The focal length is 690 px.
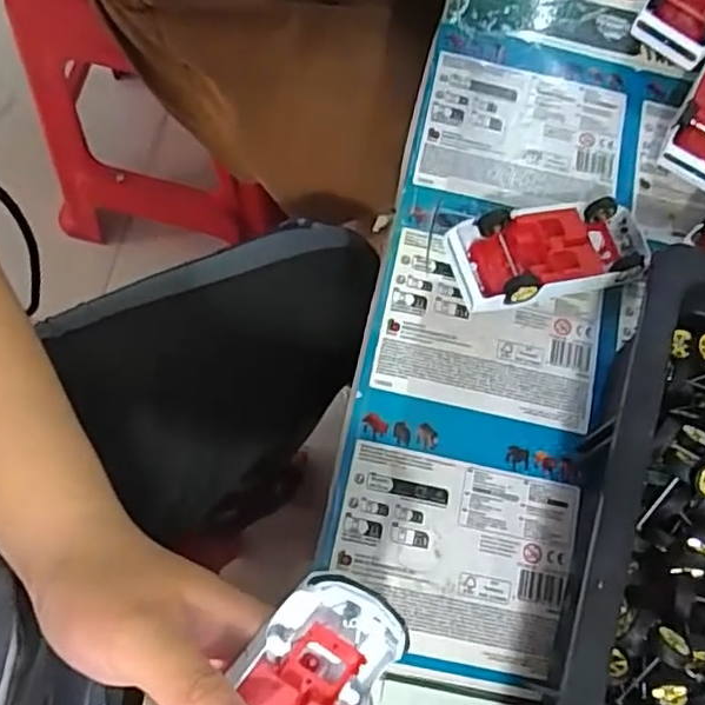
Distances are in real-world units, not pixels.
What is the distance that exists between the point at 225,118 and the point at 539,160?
403 millimetres

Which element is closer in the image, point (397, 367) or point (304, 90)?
point (397, 367)

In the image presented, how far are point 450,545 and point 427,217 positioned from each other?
208mm

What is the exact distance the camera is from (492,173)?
1.518 feet

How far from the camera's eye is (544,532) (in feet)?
1.25

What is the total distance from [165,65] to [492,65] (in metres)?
0.39

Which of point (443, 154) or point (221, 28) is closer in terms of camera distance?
point (443, 154)

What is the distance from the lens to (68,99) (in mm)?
936

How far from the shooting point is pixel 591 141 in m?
0.48

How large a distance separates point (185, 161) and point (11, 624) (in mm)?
1165

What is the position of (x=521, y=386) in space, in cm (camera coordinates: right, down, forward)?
(10.3, 2.2, 41.1)

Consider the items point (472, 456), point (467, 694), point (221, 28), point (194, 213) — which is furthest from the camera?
point (194, 213)

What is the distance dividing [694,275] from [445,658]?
23.6cm

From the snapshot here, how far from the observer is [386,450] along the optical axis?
39.3cm

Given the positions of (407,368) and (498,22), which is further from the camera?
(498,22)

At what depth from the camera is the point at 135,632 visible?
244 mm

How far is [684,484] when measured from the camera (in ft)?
1.03

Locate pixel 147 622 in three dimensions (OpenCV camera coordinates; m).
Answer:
(-0.074, 0.099, 0.246)

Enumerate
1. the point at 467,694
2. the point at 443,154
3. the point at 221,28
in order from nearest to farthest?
the point at 467,694
the point at 443,154
the point at 221,28

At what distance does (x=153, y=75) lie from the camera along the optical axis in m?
0.77

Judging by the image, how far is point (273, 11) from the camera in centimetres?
67.7

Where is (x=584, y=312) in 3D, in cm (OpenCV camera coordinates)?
(14.7, -2.4, 43.2)

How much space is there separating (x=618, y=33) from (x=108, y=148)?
1.07 m
